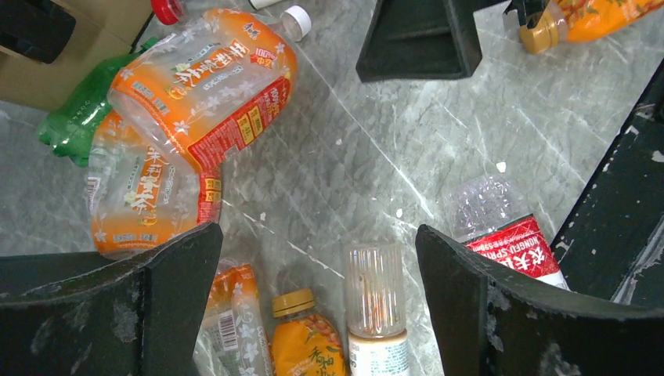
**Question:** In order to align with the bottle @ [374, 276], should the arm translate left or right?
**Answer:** right

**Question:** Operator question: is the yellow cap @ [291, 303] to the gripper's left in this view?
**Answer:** yes

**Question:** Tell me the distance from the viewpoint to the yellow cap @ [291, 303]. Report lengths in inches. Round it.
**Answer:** 12 in

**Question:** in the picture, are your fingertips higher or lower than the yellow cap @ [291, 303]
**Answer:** higher

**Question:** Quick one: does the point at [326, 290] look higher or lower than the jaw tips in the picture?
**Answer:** lower

